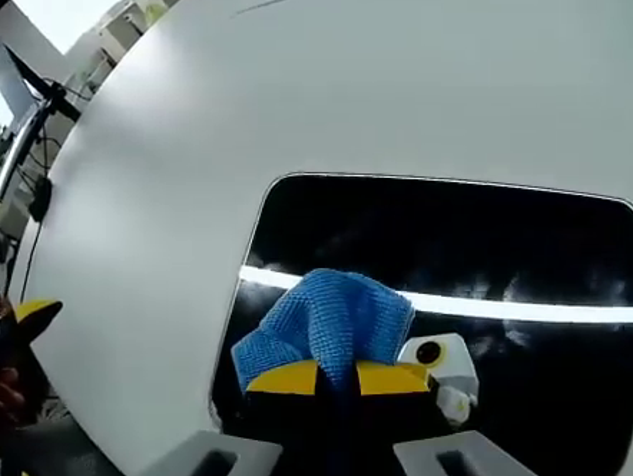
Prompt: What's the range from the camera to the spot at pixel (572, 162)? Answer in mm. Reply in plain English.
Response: The depth of the spot at pixel (572, 162) is 128 millimetres.

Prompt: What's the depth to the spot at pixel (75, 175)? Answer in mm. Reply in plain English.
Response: Looking through the camera, the spot at pixel (75, 175) is about 366 millimetres away.

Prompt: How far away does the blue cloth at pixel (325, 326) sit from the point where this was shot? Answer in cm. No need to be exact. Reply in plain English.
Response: Looking through the camera, the blue cloth at pixel (325, 326) is about 10 centimetres away.

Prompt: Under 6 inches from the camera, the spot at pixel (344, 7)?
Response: No

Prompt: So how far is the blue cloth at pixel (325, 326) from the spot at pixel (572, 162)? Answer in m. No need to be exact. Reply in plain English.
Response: The straight-line distance between the blue cloth at pixel (325, 326) and the spot at pixel (572, 162) is 0.17 metres.

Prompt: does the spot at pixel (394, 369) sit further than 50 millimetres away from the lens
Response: Yes

